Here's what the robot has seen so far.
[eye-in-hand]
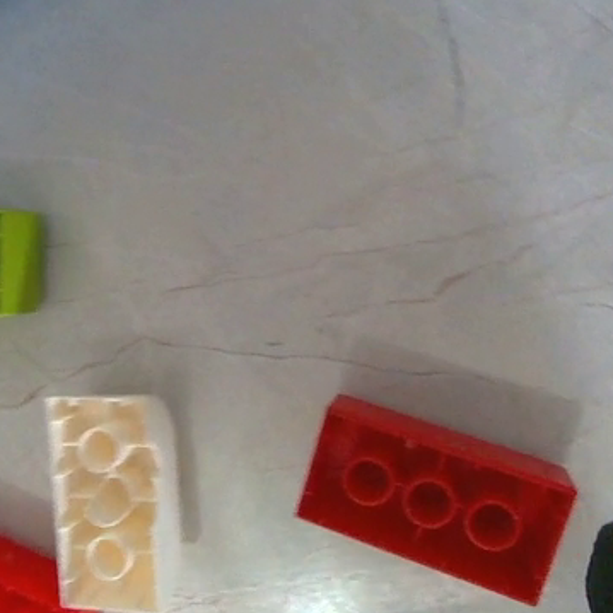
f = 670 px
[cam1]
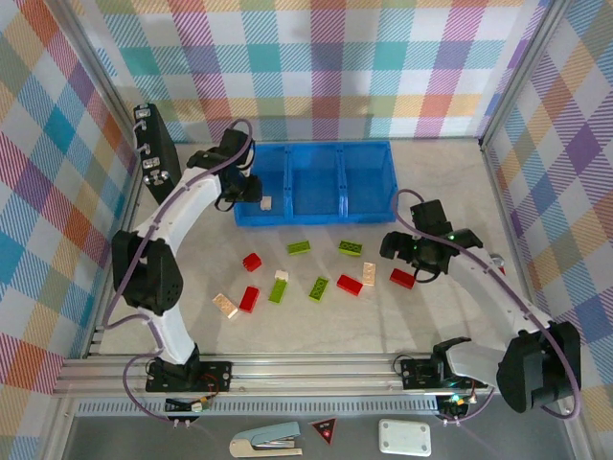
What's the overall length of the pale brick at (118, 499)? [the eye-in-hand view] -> approximately 6.4 cm
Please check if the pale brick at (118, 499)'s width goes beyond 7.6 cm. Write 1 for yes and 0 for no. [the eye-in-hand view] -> 0
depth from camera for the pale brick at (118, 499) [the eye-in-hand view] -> approximately 19.5 cm
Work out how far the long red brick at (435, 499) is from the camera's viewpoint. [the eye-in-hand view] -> approximately 17.4 cm
